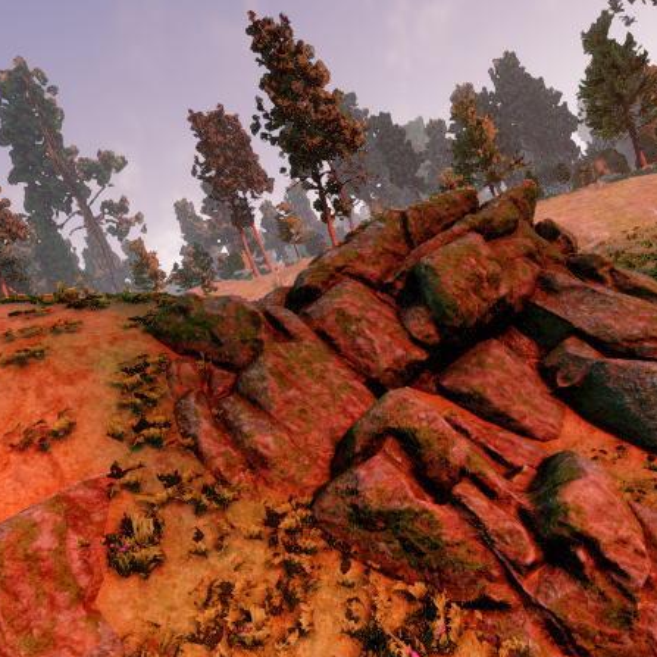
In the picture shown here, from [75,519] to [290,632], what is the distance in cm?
279

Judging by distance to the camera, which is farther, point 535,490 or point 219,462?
point 219,462

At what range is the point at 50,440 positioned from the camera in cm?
622

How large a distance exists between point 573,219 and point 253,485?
4088 cm

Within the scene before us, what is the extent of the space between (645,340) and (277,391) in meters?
6.94

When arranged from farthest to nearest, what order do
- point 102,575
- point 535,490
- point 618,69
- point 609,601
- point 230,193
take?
point 230,193 > point 618,69 > point 535,490 > point 102,575 > point 609,601

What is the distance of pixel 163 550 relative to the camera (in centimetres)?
543

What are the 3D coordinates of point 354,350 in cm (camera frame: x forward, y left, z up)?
(834, -47, -42)

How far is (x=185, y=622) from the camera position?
489 centimetres

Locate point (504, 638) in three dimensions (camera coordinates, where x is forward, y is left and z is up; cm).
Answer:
(484, -191, -337)

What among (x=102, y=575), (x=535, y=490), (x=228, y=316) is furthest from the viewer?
(x=228, y=316)

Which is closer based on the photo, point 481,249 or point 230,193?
point 481,249

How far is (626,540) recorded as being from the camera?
4.75 m

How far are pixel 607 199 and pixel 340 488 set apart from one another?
4502 centimetres

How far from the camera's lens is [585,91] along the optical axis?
53.2m

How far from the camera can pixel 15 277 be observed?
73864mm

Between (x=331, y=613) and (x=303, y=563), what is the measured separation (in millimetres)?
675

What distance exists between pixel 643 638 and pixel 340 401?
184 inches

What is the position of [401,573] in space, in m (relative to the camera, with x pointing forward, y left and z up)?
(5.40, -0.88, -2.94)

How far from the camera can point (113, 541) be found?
5190 mm

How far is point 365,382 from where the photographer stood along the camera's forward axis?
26.8 ft

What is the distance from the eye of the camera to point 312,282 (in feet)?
29.9

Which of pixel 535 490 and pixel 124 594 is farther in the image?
pixel 535 490
